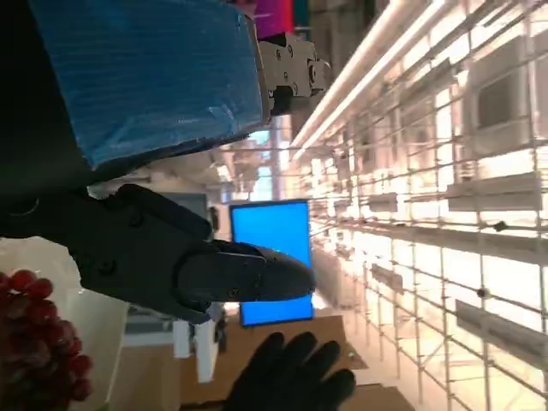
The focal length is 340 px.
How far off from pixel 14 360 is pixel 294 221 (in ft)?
3.334

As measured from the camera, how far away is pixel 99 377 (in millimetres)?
320

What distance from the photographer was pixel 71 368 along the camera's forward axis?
26.1 cm

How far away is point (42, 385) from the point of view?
0.253 m

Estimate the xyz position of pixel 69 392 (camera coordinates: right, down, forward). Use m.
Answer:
(-0.158, 0.144, 0.258)

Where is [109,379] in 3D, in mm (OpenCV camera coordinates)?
(-156, 164, 318)

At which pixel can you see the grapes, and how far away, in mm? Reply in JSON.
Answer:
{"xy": [34, 343], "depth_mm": 234}

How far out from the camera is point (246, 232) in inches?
45.96

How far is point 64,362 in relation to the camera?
260 millimetres

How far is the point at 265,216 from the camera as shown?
119.2cm

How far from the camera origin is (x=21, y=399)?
0.247 m

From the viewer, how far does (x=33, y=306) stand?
0.779ft
